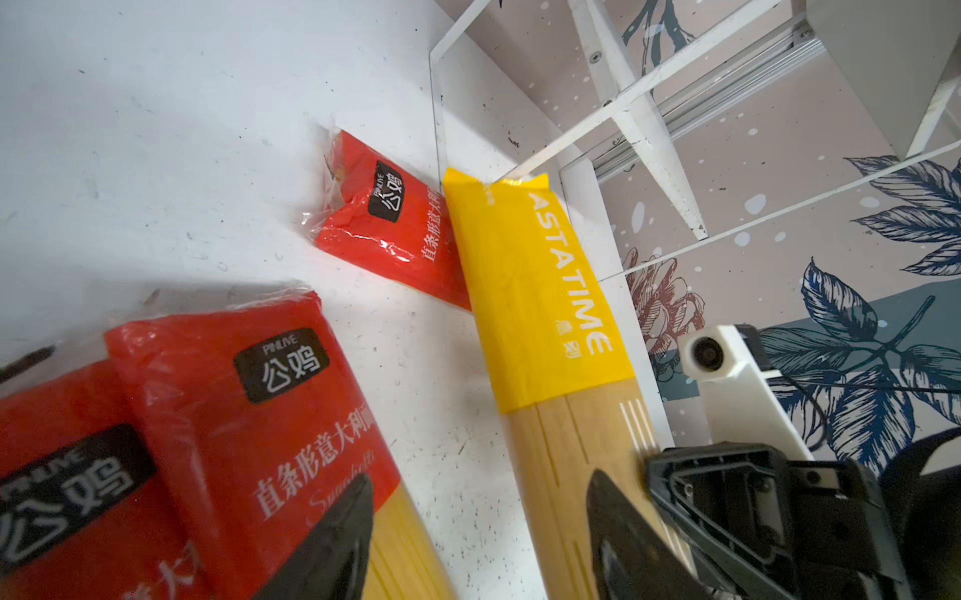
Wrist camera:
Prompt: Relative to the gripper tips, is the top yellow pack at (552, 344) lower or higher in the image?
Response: higher

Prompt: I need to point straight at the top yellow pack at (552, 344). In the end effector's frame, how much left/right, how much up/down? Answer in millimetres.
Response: right by 43 millimetres, down by 22 millimetres

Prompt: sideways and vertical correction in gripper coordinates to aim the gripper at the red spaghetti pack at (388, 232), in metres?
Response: left by 0.055 metres, up by 0.023 metres

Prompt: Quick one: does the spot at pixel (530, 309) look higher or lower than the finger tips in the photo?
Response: higher

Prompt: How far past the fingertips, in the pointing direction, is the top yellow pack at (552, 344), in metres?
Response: 0.095 metres

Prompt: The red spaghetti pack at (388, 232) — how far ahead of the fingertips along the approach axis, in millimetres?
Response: 148 millimetres

